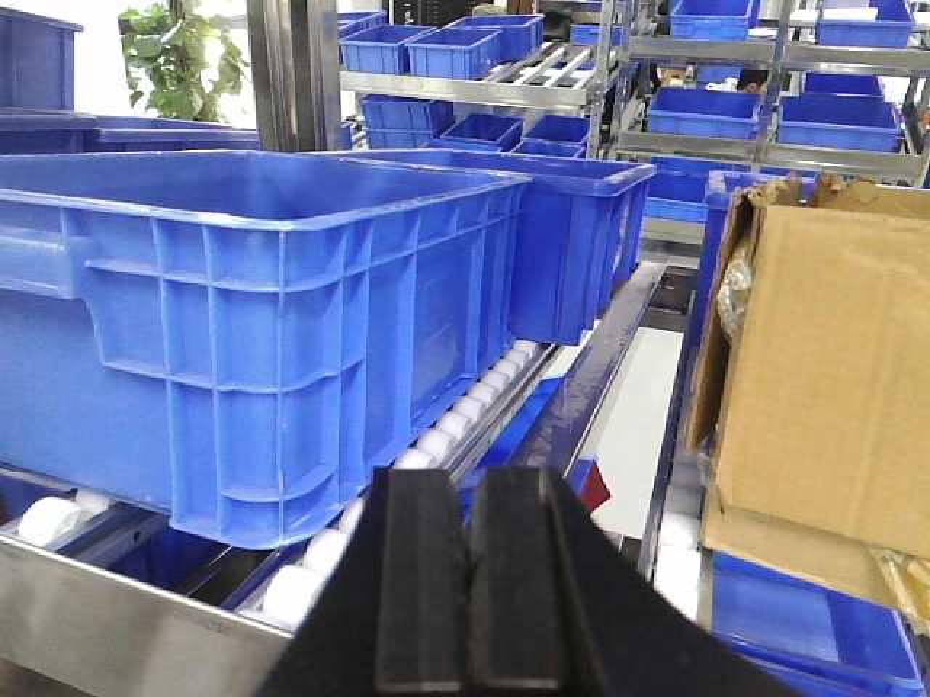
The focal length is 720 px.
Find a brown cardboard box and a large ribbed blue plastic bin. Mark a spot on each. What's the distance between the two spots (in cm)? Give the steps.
Brown cardboard box: pixel (815, 402), depth ≈ 35.3 cm
Large ribbed blue plastic bin: pixel (237, 327), depth ≈ 33.0 cm
Gap across the image ≈ 27.6 cm
Depth gap = 35.3 - 33.0 = 2.3 cm
Distance = sqrt(gap across the image^2 + depth gap^2) = sqrt(27.6^2 + 2.3^2) = 27.7 cm
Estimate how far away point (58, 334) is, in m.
0.364
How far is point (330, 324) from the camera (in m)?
0.356
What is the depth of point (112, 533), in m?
0.409
